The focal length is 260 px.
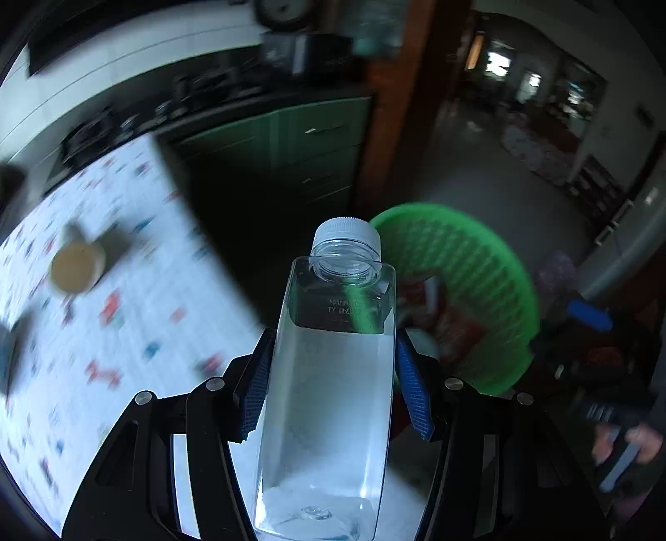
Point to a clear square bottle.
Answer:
[333, 395]

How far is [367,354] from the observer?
0.328ft

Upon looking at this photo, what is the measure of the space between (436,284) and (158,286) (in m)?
0.375

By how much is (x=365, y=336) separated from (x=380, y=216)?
9.56 inches

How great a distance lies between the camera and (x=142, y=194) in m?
0.285

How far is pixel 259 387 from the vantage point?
8.5cm

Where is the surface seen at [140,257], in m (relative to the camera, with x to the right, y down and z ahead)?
(-0.218, -0.013, 0.226)

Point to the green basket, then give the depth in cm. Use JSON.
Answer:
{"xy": [491, 266], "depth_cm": 35.1}

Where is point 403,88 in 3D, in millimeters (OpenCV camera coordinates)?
(237, -627, 708)

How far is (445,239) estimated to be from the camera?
38.4 centimetres

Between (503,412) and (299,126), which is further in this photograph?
(299,126)

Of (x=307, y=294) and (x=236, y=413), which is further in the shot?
(x=307, y=294)

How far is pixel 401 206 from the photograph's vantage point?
0.342m

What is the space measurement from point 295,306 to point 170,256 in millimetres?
201

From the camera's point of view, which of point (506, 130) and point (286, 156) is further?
point (506, 130)

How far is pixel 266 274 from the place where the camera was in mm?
1125

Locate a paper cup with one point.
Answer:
(77,266)

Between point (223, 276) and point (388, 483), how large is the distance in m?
0.230

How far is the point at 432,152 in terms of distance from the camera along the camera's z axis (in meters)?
2.132

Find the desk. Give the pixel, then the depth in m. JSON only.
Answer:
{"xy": [125, 291], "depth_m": 0.200}

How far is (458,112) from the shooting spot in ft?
11.017
